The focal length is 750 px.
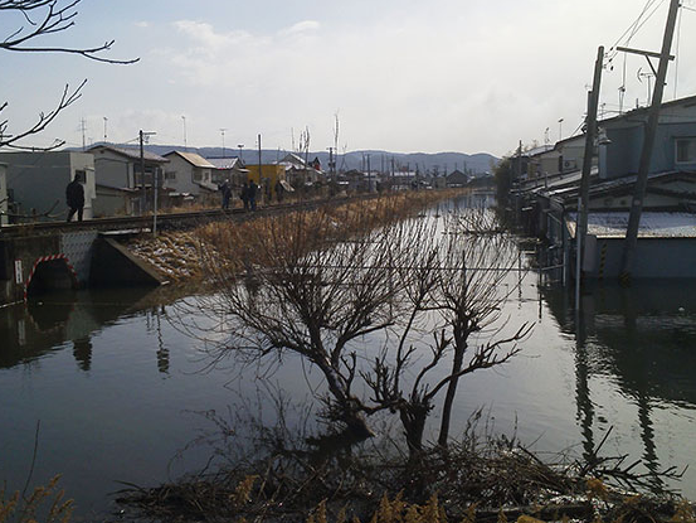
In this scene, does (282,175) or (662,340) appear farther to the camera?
(282,175)

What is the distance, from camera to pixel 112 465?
10837 millimetres

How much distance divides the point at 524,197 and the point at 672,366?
1320 inches

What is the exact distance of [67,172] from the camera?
42040mm

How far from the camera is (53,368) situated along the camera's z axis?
17065mm

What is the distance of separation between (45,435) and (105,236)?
1869 cm

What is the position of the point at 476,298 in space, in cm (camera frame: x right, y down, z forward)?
(183, 52, 1068)

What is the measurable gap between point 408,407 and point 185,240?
82.8 ft

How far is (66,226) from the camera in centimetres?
2845

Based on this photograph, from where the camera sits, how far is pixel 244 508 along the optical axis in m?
8.59

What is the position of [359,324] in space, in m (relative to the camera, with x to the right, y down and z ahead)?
(0.17, 0.94, 11.19)

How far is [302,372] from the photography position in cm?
1587

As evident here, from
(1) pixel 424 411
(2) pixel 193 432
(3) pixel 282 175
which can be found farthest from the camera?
(3) pixel 282 175

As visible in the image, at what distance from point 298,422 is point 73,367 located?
7.20 metres

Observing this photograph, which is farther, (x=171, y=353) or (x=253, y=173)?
(x=253, y=173)

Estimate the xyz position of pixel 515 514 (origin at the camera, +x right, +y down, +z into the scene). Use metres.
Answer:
(1.84, 2.79, 8.30)

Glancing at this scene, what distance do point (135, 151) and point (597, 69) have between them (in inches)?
1706

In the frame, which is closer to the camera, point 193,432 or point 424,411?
point 424,411

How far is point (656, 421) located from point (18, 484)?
10020mm

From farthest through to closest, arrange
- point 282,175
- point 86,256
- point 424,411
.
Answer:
point 282,175, point 86,256, point 424,411

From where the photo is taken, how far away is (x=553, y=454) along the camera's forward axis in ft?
36.2

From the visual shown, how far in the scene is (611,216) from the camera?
29660mm

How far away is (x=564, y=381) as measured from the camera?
15109 millimetres
